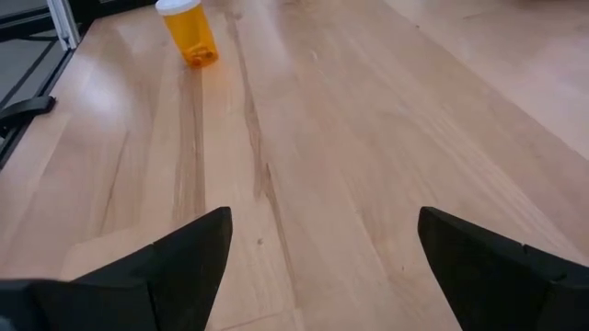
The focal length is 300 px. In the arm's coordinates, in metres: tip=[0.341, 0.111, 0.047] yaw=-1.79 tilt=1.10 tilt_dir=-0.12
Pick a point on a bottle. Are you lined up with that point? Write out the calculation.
Bottle: pixel (182, 13)
Where the gripper would land, going straight down: (337, 280)
Gap right in the picture ≈ -0.123 m
Gap up in the picture ≈ 0.242 m
Picture right, in the arm's axes = (cos(yaw), sin(yaw)) = (cos(-1.79), sin(-1.79)) = (-0.217, -0.976)
Picture up, in the arm's axes = (-sin(yaw), cos(yaw)) = (0.976, -0.217)
Move = gap right · picture right + gap up · picture up = -0.123 · (-0.217, -0.976) + 0.242 · (0.976, -0.217) = (0.263, 0.068) m
Target = tip + move = (0.341, 0.111) + (0.263, 0.068) = (0.604, 0.179) m
Length of the move = √(0.263² + 0.068²) = 0.272 m
Lined up (within 0.02 m)? 0.272 ≥ 0.02, so no
